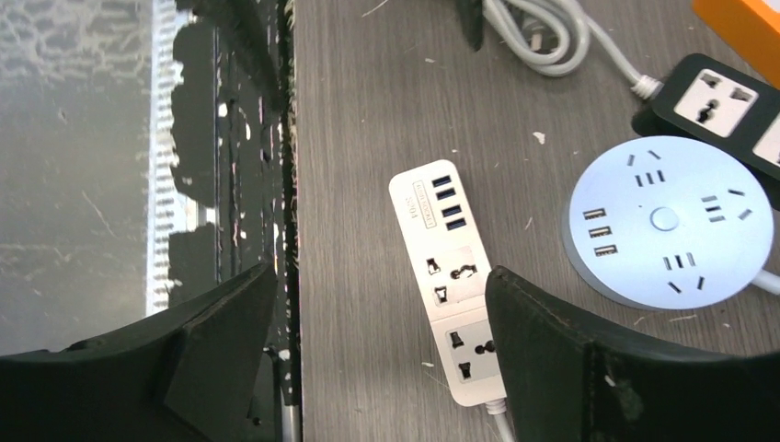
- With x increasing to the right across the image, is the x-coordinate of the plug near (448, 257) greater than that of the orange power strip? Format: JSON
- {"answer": "no"}
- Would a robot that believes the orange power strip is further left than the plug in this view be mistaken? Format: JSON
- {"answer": "yes"}
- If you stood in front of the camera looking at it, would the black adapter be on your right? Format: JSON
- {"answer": "no"}
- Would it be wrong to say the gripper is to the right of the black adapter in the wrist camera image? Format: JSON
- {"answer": "yes"}
